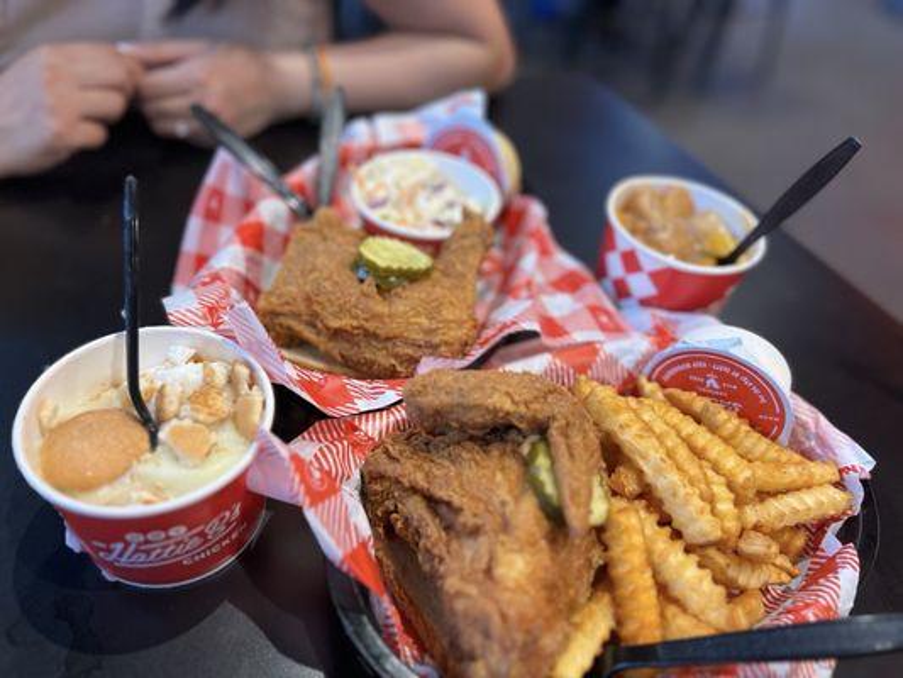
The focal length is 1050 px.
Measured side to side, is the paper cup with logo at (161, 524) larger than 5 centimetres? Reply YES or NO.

YES

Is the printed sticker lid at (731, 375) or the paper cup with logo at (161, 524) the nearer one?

The paper cup with logo

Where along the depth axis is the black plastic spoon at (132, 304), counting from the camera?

39.8 centimetres

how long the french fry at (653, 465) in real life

8.0 centimetres

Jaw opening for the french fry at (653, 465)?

1.2 centimetres

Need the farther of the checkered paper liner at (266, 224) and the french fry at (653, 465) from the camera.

The checkered paper liner

